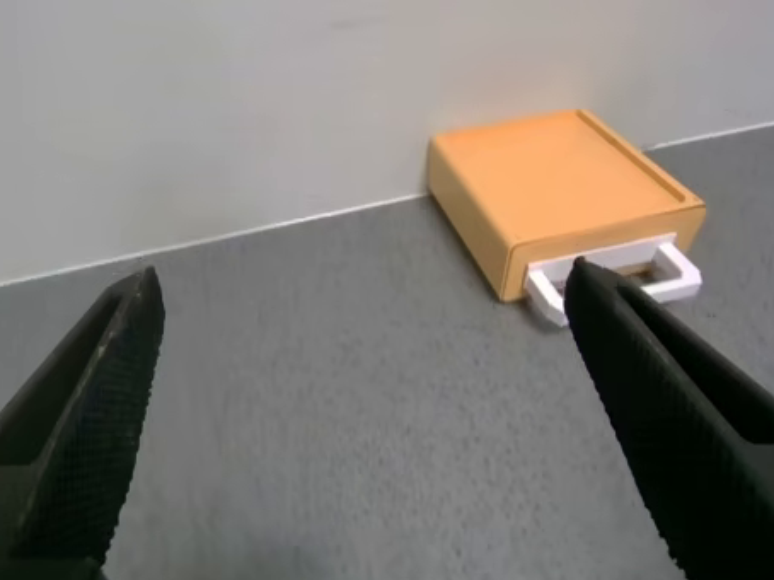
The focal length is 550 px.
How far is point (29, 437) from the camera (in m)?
0.076
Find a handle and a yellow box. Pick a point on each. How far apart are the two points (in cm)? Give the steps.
Handle: pixel (655, 249), depth ≈ 52.2 cm
Yellow box: pixel (548, 190), depth ≈ 55.2 cm
Difference in the image plane ≈ 11.1 cm
Depth difference = 55.2 - 52.2 = 3.0 cm
Straight-line distance = √(difference in the image plane² + depth difference²) = √(11.1² + 3.0²) = 11.5 cm
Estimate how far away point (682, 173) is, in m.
0.672
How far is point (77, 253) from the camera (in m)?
0.647
